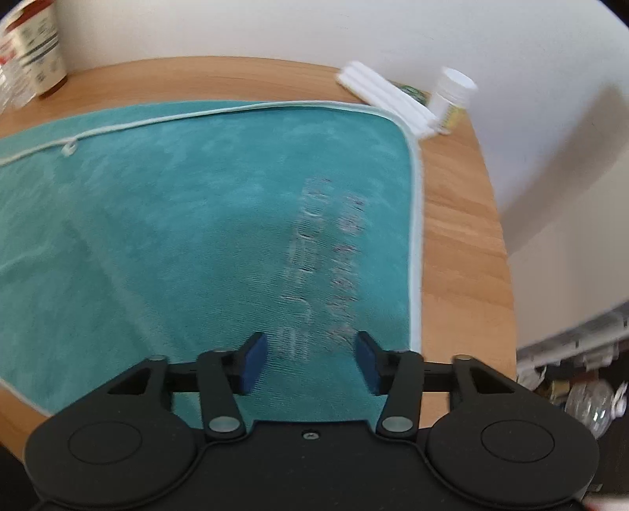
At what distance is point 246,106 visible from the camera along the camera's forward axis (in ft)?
0.82

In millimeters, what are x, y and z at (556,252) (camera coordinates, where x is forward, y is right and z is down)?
(314, 365, -29)

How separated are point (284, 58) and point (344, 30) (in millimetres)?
95

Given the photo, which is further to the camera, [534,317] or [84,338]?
[534,317]

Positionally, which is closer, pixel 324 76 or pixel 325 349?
pixel 325 349

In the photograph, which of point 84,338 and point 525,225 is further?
point 525,225

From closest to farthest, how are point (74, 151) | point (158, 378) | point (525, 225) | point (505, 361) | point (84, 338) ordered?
1. point (158, 378)
2. point (84, 338)
3. point (505, 361)
4. point (74, 151)
5. point (525, 225)

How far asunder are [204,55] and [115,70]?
0.15 meters

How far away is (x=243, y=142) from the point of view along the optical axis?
23.7 cm

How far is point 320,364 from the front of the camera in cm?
16.9

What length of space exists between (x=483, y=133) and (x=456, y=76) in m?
0.18

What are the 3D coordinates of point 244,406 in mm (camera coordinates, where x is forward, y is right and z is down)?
(154, -36, 77)

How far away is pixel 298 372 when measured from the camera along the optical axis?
16.6cm

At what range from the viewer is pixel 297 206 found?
0.21 m

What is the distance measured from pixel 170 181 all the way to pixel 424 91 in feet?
1.17

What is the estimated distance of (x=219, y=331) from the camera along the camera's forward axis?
0.560 feet

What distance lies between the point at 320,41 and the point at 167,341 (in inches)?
15.28

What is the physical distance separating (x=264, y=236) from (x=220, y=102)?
0.563ft

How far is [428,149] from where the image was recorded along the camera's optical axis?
0.907 ft

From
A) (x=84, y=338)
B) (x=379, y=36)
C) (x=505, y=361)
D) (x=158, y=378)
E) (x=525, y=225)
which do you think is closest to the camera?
(x=158, y=378)

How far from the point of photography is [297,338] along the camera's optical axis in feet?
0.57

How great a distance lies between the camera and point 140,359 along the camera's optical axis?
156mm

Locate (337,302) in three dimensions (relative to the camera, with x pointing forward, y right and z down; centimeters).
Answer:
(18.7, 2.0, 1.9)
